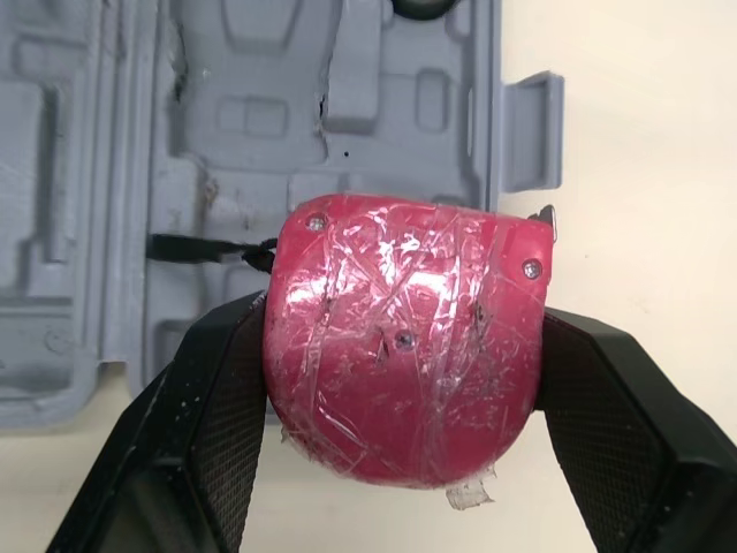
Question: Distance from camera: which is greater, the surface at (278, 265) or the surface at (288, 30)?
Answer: the surface at (288, 30)

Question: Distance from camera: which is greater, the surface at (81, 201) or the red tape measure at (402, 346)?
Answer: the surface at (81, 201)

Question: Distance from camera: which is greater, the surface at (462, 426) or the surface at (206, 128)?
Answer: the surface at (206, 128)

